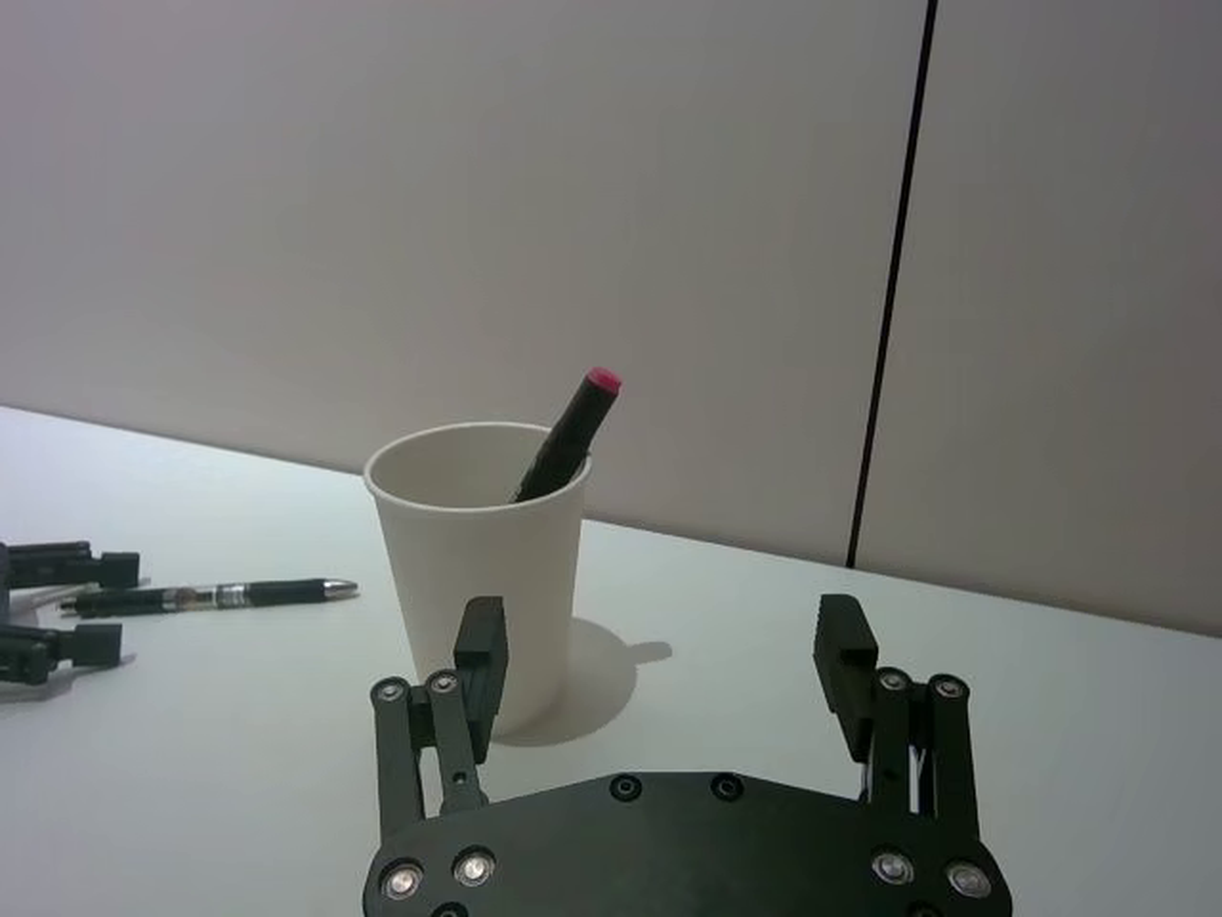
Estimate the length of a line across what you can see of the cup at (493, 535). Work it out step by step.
Actual size: about 12.8 cm
Edges: (464, 424), (542, 714)
Size in the image = sqrt((542 - 464)^2 + (714 - 424)^2) = 300 px
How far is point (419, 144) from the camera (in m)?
0.439
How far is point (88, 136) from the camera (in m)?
0.522
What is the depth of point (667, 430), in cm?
45.6
